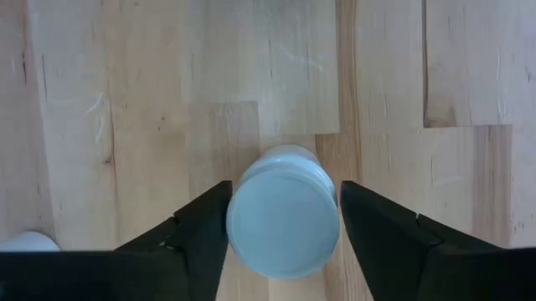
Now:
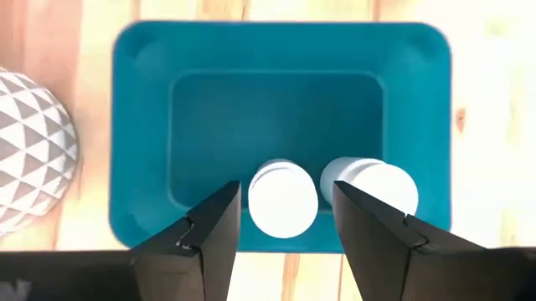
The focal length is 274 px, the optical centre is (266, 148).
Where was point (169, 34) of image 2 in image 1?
out of view
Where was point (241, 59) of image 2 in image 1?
out of view
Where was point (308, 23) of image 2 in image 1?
out of view
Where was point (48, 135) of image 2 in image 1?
out of view
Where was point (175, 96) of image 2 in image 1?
out of view
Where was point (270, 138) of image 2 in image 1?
out of view
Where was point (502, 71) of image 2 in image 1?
out of view
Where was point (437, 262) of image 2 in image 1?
on the gripper
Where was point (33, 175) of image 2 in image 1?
out of view
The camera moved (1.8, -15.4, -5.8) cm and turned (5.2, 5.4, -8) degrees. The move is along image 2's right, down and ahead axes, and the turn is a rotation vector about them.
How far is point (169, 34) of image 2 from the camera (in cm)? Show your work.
Same point in image 1: out of view, so can't triangulate
Depth by eye ≈ 15.8 cm
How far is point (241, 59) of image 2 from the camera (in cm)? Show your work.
Same point in image 1: out of view, so can't triangulate
Depth by eye ≈ 19.6 cm
